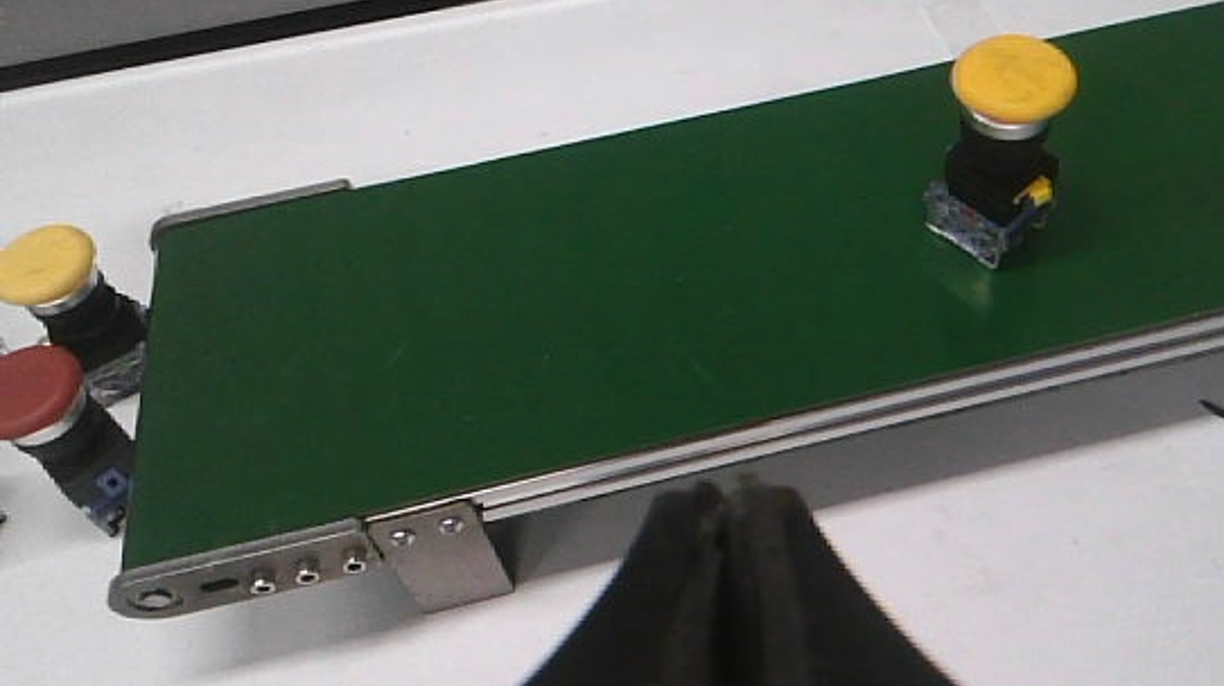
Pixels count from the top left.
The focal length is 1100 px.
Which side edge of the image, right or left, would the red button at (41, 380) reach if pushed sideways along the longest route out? Right
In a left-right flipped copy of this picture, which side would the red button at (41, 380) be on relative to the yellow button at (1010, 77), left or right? Right
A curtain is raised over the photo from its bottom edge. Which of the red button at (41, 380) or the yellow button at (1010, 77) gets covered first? The red button
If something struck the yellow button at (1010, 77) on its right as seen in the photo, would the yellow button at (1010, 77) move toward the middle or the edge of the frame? The middle
